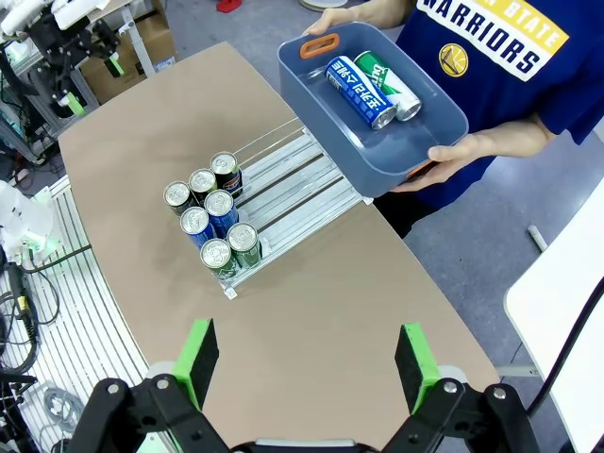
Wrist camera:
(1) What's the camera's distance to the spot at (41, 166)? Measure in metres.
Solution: 1.722
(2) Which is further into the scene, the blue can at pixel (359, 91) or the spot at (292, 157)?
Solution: spot at (292, 157)
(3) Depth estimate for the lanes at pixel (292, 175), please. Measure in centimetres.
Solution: 76.7
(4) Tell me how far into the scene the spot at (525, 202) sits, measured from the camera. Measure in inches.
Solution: 70.4
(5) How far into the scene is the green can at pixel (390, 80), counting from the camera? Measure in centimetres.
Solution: 53.6
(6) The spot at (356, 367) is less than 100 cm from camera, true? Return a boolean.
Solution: true
